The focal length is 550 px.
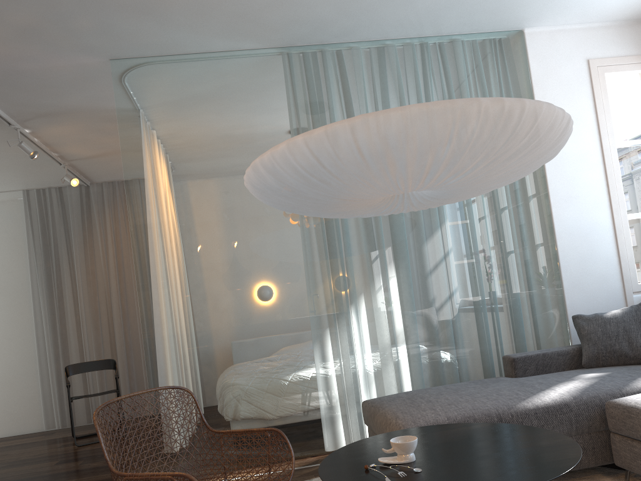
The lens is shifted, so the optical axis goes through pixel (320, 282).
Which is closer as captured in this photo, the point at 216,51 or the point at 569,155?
the point at 216,51

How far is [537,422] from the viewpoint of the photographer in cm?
259

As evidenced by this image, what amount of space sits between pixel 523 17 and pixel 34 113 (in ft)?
12.0

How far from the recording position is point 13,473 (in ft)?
14.8

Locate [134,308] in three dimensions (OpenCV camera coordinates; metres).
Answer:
(-2.15, 0.30, 6.39)

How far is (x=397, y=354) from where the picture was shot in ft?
12.1

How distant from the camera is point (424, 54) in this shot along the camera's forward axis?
385 centimetres

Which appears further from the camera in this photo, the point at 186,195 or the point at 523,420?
the point at 186,195

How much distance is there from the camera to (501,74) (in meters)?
3.91

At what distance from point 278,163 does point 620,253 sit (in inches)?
115

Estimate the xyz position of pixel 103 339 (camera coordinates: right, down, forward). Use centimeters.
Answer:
(-249, 66, 635)

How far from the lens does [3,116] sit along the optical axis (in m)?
4.19

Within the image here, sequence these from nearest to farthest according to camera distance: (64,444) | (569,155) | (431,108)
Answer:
(431,108) < (569,155) < (64,444)

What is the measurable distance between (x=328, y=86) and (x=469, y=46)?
1051 millimetres

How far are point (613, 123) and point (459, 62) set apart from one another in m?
28.8

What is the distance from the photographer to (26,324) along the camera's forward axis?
6.55 metres

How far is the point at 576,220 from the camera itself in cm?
391

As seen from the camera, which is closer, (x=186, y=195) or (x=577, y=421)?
(x=577, y=421)

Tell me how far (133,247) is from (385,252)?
64.9 inches

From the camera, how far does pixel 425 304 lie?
374cm

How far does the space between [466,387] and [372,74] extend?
7.14 feet

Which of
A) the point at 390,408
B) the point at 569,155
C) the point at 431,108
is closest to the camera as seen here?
the point at 431,108

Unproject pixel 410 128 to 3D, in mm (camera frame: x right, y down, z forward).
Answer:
(308, -524, 1883)
